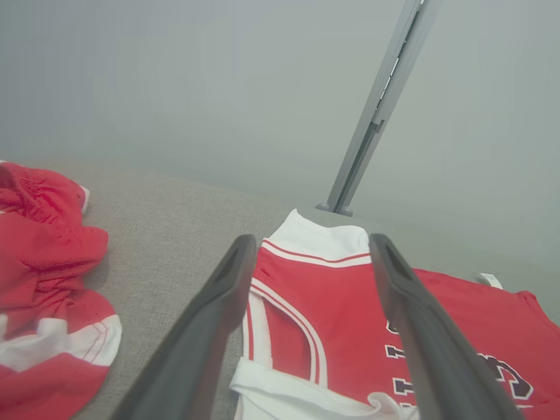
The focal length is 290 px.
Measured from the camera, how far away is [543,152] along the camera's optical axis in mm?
701

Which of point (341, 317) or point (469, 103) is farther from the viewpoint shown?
point (469, 103)

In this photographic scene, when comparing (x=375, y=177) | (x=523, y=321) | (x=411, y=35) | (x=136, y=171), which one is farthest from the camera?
(x=375, y=177)

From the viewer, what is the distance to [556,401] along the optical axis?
231mm

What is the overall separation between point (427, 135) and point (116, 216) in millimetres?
706

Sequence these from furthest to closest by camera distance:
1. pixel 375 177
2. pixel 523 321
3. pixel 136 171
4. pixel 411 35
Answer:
1. pixel 375 177
2. pixel 411 35
3. pixel 136 171
4. pixel 523 321

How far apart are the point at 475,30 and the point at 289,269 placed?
0.694 m

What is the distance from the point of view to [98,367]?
182mm

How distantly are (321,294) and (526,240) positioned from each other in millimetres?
957

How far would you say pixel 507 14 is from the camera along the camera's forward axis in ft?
1.868

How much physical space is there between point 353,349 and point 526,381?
0.639ft

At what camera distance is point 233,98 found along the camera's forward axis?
2.247 feet

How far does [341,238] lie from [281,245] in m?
0.097

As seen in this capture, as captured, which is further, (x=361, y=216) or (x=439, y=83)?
(x=361, y=216)

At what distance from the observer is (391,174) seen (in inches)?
30.32

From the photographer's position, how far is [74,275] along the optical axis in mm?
224

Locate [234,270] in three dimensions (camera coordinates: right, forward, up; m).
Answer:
(-0.014, 0.089, -0.019)

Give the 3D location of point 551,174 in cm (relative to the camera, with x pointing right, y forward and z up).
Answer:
(79.0, 72.9, 10.7)

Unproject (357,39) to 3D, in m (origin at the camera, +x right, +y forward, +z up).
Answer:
(0.170, 0.618, 0.373)

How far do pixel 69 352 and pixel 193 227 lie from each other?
0.580 feet

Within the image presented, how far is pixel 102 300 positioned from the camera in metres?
0.228

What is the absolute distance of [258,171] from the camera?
0.771 m

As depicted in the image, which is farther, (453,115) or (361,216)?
(361,216)
